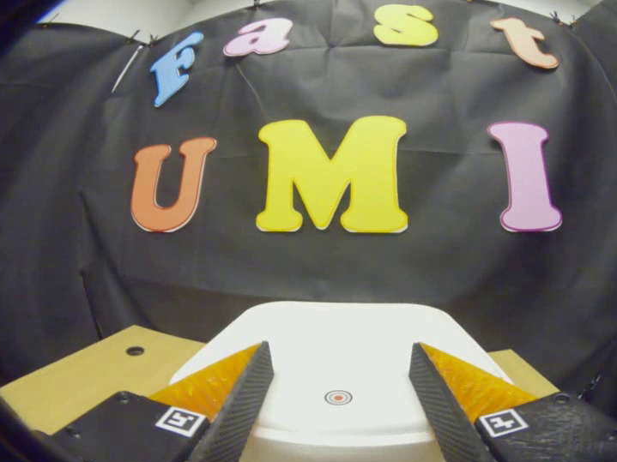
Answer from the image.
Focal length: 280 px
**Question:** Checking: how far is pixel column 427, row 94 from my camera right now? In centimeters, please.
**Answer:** 55.0 cm from the camera.

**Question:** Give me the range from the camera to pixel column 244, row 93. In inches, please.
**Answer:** Depth: 26.6 in.

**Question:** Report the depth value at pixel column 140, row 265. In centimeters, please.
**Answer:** Estimated at 72.2 cm.

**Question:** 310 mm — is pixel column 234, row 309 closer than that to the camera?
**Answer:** No.

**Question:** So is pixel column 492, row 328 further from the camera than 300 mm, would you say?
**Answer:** Yes.

